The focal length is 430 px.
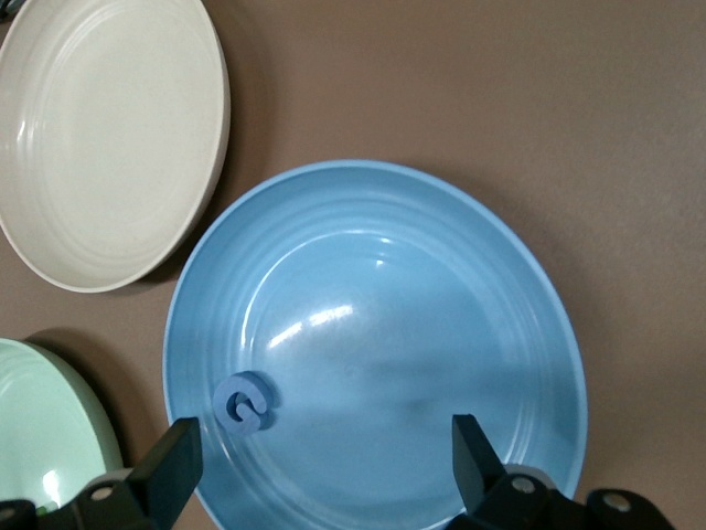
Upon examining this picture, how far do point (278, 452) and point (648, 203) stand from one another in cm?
20.7

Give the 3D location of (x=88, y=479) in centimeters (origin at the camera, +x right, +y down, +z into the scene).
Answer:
(-17.7, 14.1, 28.0)

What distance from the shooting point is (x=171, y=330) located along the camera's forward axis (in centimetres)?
22.5

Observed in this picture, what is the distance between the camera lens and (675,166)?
6.40 inches

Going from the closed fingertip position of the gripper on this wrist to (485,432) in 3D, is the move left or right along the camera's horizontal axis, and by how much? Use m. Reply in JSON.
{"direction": "right", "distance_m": 0.067}

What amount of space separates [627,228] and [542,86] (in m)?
0.069

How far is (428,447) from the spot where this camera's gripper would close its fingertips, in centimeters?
5.7

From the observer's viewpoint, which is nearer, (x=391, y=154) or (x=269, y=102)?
(x=391, y=154)

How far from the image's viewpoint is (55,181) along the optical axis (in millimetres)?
292

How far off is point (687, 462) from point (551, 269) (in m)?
0.087

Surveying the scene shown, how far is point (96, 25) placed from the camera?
27.7 cm

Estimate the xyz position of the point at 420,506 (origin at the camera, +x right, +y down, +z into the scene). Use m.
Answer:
(0.030, 0.109, 0.193)

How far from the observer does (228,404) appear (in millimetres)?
225

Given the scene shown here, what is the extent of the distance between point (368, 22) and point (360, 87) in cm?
3.2

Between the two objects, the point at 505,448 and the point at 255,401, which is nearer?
the point at 505,448

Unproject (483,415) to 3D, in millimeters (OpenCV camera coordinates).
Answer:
(55, 64, 183)

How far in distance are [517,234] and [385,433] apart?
0.110m

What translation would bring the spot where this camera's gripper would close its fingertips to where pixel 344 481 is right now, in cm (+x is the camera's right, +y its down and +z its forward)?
(0.6, 4.6, 4.6)

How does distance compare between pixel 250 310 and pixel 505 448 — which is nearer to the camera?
pixel 505 448

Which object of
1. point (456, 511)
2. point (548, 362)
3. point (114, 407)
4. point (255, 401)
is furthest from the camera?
point (114, 407)

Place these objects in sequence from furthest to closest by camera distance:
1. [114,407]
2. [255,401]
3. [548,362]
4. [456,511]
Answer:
[114,407]
[255,401]
[456,511]
[548,362]

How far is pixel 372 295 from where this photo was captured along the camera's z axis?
204mm

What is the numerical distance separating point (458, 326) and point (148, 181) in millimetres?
204

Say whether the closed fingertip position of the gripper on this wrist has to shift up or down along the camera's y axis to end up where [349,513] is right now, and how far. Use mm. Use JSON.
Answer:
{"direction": "down", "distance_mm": 61}

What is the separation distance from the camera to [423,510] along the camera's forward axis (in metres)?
0.192

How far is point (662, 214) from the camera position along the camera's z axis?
0.164 meters

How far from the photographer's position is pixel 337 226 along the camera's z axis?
0.207 meters
